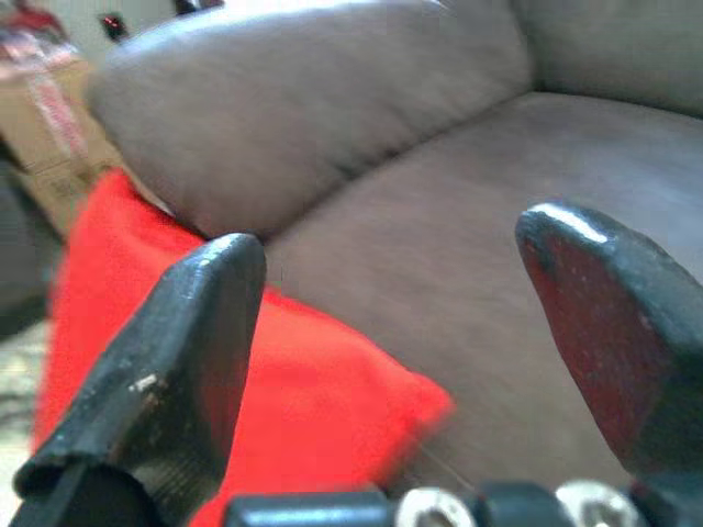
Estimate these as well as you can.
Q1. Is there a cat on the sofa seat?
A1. No, there is no cat.

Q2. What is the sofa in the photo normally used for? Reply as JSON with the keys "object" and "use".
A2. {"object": "sofa", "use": "sitting or lounging on"}

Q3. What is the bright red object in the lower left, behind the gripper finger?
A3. It is a red pillow.

Q4. Work out how far the point at x=221, y=132 is from the camera's viewpoint. Roughly is fine.
A4. 39 cm

